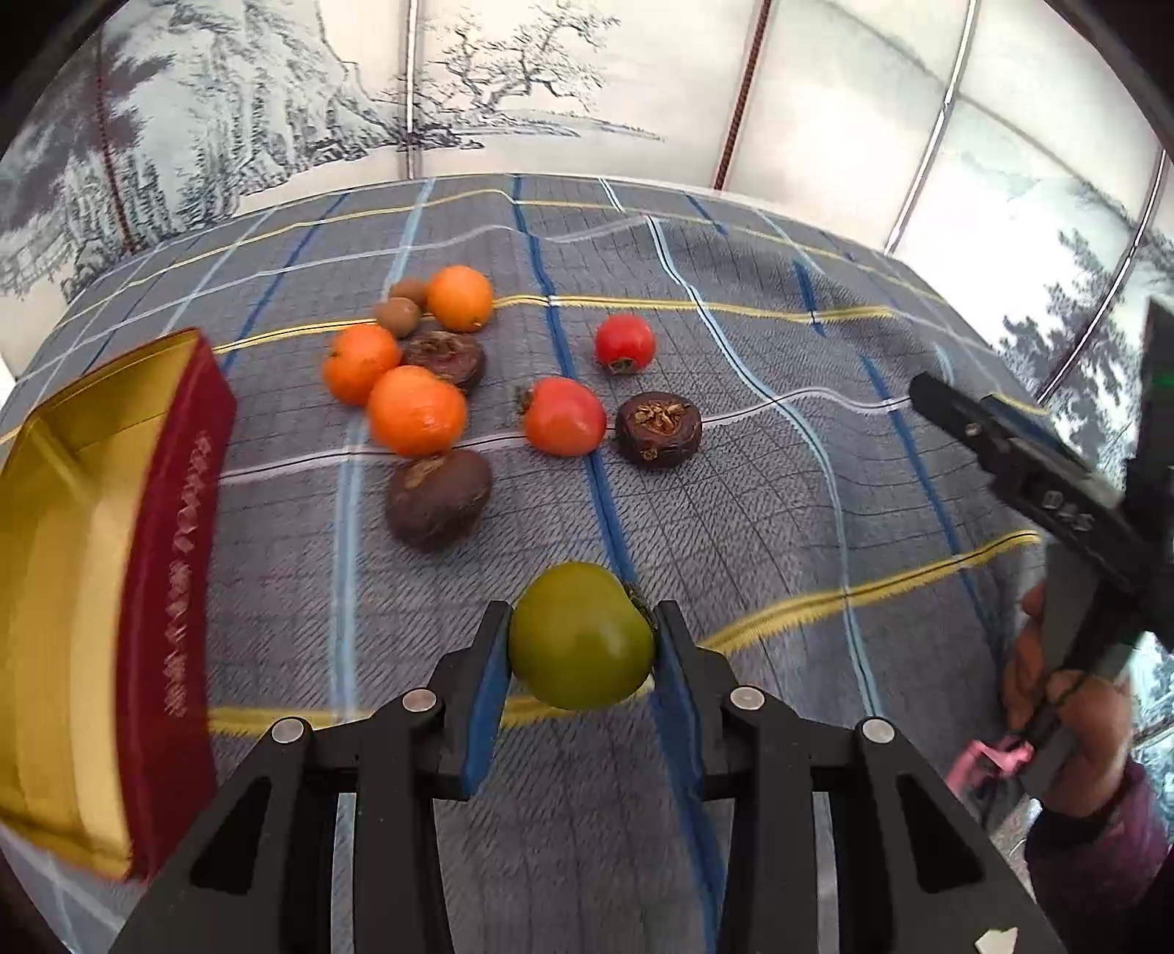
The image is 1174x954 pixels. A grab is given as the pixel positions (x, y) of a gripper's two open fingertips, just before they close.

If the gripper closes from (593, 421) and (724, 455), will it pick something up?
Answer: No

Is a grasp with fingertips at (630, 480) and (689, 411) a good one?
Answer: Yes

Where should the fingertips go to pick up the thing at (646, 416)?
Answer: [[621, 385], [679, 505]]

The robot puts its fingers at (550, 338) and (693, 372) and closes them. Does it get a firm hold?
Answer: Yes

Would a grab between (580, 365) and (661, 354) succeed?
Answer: Yes

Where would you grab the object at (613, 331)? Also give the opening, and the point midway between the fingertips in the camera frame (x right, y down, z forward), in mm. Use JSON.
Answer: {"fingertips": [[572, 346], [670, 369]], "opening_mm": 53, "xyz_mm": [20, -74, 229]}

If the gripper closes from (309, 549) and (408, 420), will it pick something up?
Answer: No

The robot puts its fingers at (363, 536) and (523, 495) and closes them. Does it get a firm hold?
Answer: Yes

